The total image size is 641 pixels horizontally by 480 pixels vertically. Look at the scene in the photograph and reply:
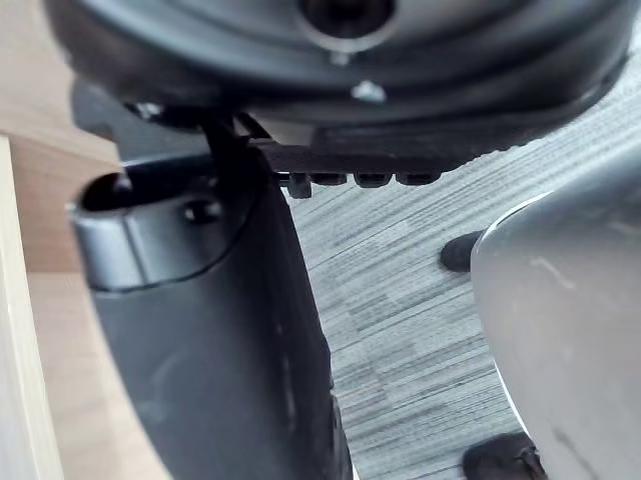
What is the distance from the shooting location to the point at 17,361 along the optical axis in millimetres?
239

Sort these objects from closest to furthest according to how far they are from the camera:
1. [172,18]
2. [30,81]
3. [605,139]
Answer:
1. [172,18]
2. [30,81]
3. [605,139]

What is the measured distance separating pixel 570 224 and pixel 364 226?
0.490 meters

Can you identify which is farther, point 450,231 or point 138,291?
point 450,231

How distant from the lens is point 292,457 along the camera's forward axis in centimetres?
6.9

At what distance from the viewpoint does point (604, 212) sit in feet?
0.433

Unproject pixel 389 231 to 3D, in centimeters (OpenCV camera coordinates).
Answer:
(12.6, -2.7, 61.2)

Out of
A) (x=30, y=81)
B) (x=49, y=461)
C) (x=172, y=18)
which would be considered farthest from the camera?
(x=30, y=81)

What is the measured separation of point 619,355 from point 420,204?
0.487 meters

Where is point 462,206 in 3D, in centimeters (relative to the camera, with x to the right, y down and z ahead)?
(25.2, -7.2, 56.2)

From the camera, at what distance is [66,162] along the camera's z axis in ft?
1.240

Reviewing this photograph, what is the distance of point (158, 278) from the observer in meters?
0.046

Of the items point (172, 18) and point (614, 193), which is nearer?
point (172, 18)

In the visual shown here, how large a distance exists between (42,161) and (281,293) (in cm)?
45.7

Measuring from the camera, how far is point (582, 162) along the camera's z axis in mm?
494

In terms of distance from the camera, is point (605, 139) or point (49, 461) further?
point (605, 139)

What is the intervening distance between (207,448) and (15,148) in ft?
1.458

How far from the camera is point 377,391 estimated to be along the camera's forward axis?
599mm

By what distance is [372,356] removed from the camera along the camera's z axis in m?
0.609

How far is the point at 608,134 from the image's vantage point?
18.99 inches

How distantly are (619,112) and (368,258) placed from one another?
0.482m

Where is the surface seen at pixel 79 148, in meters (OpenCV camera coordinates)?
(-0.310, -0.121, 0.375)

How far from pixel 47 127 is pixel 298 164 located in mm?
418
